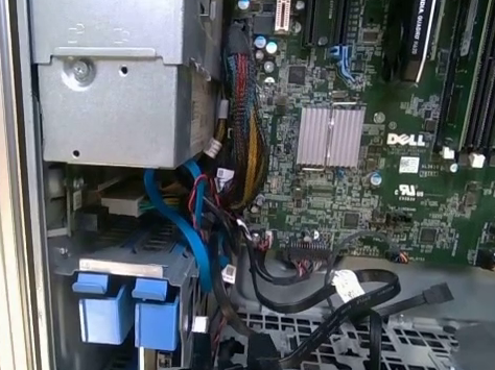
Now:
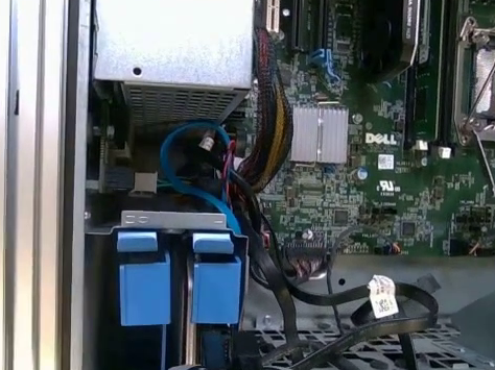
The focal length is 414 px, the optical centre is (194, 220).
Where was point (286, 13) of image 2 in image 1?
[300, 5]
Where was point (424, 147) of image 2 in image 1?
[450, 155]
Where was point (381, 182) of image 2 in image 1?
[401, 186]
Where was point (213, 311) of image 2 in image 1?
[154, 340]
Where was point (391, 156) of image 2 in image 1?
[415, 159]
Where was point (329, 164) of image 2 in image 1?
[340, 167]
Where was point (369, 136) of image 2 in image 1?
[391, 136]
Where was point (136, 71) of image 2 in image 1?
[75, 153]
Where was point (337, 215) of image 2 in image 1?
[347, 217]
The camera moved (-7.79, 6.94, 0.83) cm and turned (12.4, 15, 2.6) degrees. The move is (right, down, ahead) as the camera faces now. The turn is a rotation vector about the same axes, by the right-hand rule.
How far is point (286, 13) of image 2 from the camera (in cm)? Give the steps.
Same point in image 1: (300, 5)
Lens distortion: small
Without the rotation = (300, 5) rotated by (-12.4, -15, -2.6) degrees = (178, 111)
Parallax in x = 178 - 286 = -108 px
Pixels from centre = 178 - 194 = -16 px
Depth = (focal length * move right - pixels from centre * move ahead) / parallax = (414 * (-7.79) - (-16) * 0.83) / (-108) = (-3225.06 - (-13.28)) / (-108) = -3211.78 / (-108) = 29.7 cm
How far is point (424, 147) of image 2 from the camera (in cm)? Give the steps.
Same point in image 1: (450, 155)
Lens distortion: small
Without the rotation = (450, 155) rotated by (-12.4, -15, -2.6) degrees = (315, 240)
Parallax in x = 315 - 424 = -109 px
Pixels from centre = 315 - 194 = 121 px
Depth = (focal length * move right - pixels from centre * move ahead) / parallax = (414 * (-7.79) - 121 * 0.83) / (-109) = (-3225.06 - 100.43) / (-109) = -3325.49 / (-109) = 30.5 cm
